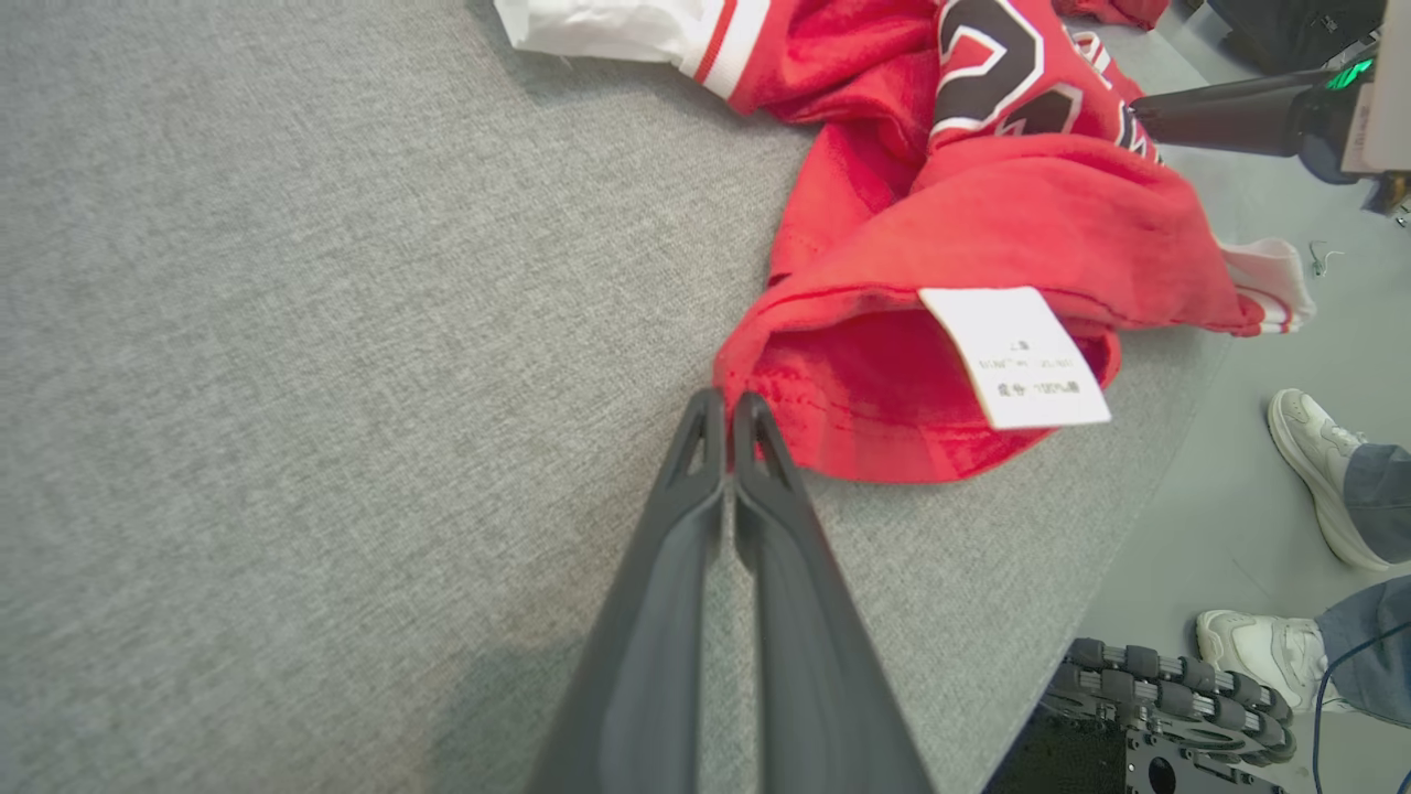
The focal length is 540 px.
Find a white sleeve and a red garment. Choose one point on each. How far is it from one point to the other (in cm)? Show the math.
White sleeve: pixel (556, 31), depth ≈ 13.8 cm
Red garment: pixel (943, 200), depth ≈ 12.0 cm
Gap across the image ≈ 10.5 cm
Depth gap = 13.8 - 12.0 = 1.8 cm
Total distance = √(gap across the image² + depth gap²) = √(10.5² + 1.8²) = 10.7 cm
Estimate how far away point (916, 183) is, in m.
0.15
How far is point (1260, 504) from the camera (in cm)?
65.6
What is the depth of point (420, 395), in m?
0.11
